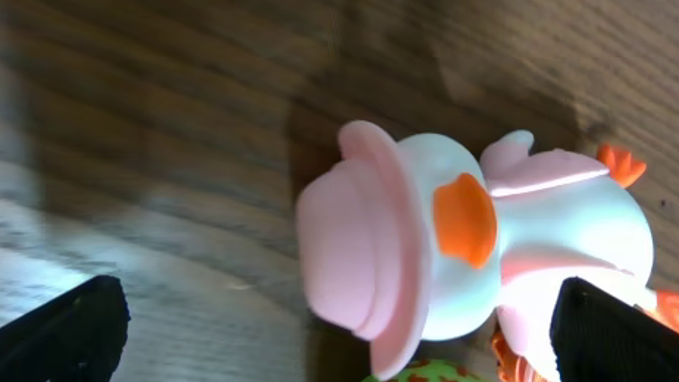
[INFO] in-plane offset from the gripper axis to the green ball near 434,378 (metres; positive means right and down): [0.032, 0.058]
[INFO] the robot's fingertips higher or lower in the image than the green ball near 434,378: higher
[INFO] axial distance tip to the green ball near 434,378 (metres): 0.026
